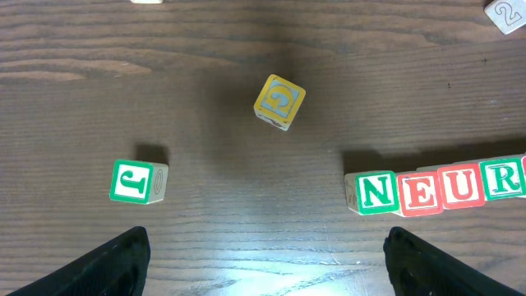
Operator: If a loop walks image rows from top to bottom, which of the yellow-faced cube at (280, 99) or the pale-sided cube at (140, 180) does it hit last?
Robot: The pale-sided cube.
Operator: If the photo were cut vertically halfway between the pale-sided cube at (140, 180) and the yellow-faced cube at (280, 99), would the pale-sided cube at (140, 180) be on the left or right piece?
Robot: Left.
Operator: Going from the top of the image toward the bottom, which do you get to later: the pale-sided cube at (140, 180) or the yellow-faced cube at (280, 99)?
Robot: The pale-sided cube.
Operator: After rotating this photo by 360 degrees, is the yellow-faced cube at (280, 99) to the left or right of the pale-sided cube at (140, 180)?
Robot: Right.
